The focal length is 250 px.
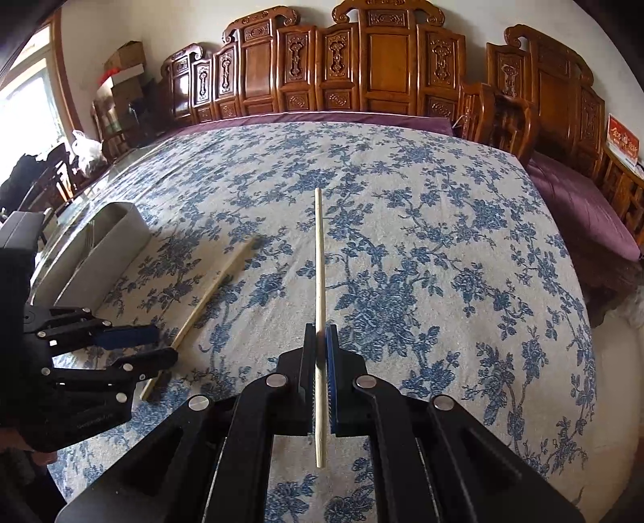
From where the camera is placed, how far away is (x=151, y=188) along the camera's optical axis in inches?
15.75

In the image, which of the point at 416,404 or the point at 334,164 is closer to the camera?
the point at 416,404

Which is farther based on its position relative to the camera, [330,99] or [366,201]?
[330,99]

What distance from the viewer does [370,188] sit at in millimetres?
291

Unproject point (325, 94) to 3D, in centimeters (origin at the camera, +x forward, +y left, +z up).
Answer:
(98.4, -2.6, 85.9)

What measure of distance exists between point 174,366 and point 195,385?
27 mm

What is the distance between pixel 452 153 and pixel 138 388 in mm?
536

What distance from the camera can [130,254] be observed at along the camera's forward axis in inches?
9.75

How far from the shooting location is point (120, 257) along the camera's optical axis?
0.766 feet

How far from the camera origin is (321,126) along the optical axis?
487mm

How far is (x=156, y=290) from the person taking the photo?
0.22 meters

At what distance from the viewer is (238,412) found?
6.3 cm

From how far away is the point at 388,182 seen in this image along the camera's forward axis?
299mm

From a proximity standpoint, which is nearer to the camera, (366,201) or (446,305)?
(446,305)

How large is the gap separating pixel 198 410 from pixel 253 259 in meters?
0.18

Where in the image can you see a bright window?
(28, 112)

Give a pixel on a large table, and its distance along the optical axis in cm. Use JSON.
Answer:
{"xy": [402, 241], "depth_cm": 22.5}

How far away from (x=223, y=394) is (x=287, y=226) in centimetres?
17.5

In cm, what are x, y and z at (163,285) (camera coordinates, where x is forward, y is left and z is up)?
(22.1, 16.3, -1.4)
